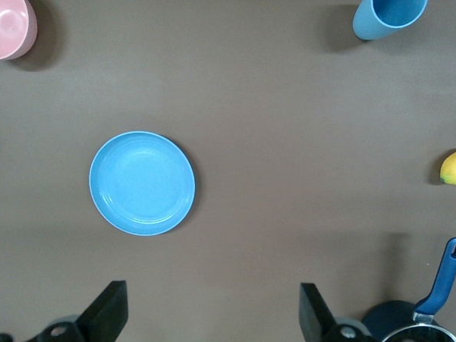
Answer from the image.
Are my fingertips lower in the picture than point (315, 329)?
no
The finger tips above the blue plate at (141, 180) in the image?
no
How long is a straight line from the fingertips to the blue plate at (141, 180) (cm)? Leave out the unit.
43.6
